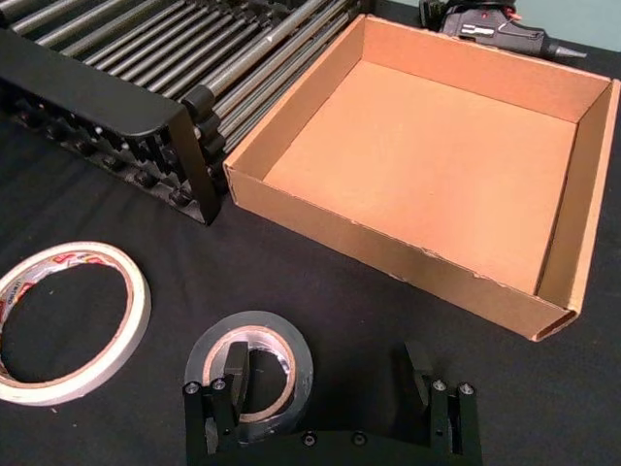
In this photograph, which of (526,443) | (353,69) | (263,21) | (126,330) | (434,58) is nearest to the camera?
(526,443)

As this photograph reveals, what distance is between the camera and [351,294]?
222mm

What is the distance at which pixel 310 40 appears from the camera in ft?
0.95

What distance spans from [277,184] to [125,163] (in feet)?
0.36

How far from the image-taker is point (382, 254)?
216 mm

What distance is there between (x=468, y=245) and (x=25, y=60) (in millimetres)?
276

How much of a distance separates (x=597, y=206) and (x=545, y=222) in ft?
0.14

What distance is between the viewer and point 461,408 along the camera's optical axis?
14.8cm

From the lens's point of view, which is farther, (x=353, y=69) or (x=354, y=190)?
(x=353, y=69)

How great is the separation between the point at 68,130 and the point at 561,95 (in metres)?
0.37

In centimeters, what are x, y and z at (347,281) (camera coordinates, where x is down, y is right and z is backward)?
(2.5, 2.1, -22.7)

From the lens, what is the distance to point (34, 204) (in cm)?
26.6

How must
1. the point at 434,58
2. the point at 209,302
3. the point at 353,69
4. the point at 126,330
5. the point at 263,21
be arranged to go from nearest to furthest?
the point at 126,330 → the point at 209,302 → the point at 434,58 → the point at 353,69 → the point at 263,21

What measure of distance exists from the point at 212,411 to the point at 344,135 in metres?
0.22

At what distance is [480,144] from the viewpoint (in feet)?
0.94

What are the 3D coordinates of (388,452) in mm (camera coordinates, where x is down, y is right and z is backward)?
(65, 23, -115)

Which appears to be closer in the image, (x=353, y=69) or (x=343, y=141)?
(x=343, y=141)

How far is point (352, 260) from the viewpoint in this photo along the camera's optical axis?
23.4 cm

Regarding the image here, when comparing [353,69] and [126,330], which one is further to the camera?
[353,69]

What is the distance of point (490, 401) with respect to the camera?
18.9cm

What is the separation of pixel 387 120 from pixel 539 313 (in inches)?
7.23

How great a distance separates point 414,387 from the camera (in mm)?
160

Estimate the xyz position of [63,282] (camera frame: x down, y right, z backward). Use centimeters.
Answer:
(2.7, -15.1, -23.0)
